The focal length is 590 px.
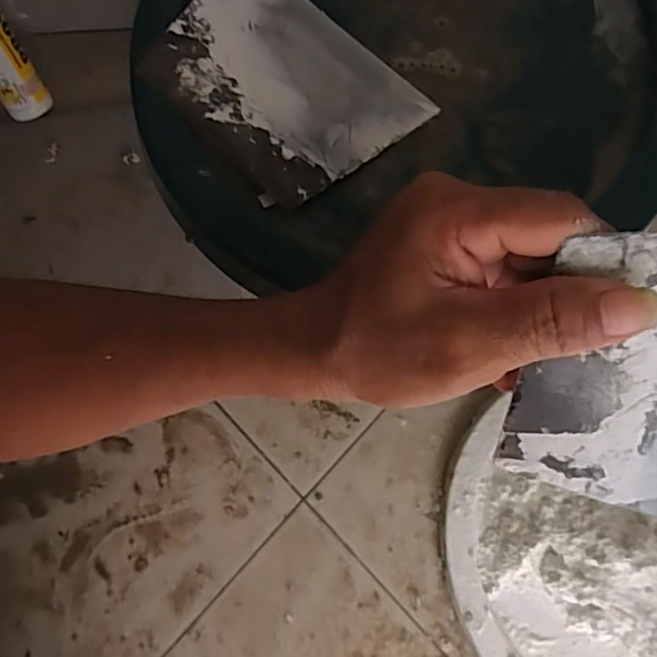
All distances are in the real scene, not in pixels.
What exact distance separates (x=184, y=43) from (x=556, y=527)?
491 mm

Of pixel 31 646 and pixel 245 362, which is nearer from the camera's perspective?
pixel 245 362

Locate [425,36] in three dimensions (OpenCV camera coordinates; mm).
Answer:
(54, -164, 305)

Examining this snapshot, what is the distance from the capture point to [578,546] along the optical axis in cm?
55.2

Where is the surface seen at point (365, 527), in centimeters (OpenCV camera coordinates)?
(3.2, 17.0, 59.8)

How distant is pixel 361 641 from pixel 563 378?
1.424 feet

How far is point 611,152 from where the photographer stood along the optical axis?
292 mm

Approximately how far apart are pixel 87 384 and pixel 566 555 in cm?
44.8

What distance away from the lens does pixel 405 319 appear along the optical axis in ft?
0.655

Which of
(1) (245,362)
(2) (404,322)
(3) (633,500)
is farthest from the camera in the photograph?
(3) (633,500)

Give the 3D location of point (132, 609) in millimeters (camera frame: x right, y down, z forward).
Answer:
(-179, 239, 596)

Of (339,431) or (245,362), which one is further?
(339,431)

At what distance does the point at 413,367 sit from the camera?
20.1cm

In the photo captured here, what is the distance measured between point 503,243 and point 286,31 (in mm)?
189

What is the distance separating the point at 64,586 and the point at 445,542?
348 mm

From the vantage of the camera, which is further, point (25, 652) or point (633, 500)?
point (25, 652)

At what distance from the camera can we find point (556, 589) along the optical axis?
1.865ft

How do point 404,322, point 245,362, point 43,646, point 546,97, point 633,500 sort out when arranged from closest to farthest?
point 404,322 → point 245,362 → point 633,500 → point 546,97 → point 43,646

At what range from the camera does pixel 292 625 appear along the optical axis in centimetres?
59.1

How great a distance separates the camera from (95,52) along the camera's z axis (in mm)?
677

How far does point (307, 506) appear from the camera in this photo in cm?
59.9

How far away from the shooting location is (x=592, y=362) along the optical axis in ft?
0.736

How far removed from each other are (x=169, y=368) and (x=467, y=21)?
0.242 metres
